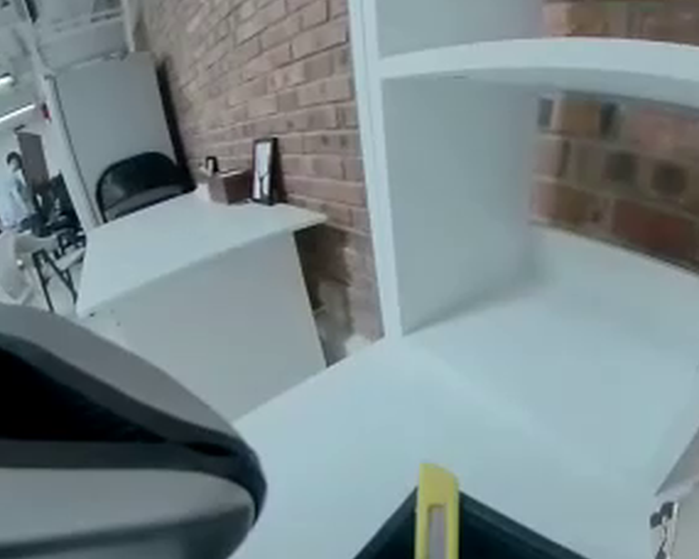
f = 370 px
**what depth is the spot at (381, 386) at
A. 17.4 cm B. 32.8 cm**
B

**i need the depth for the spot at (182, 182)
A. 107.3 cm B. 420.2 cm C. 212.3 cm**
C

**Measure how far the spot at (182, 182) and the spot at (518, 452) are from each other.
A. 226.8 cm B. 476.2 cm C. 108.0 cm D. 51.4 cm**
A

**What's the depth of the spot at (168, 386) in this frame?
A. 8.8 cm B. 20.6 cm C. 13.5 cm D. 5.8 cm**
A

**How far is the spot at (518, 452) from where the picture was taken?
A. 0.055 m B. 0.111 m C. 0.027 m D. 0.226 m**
D

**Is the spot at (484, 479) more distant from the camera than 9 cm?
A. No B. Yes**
B

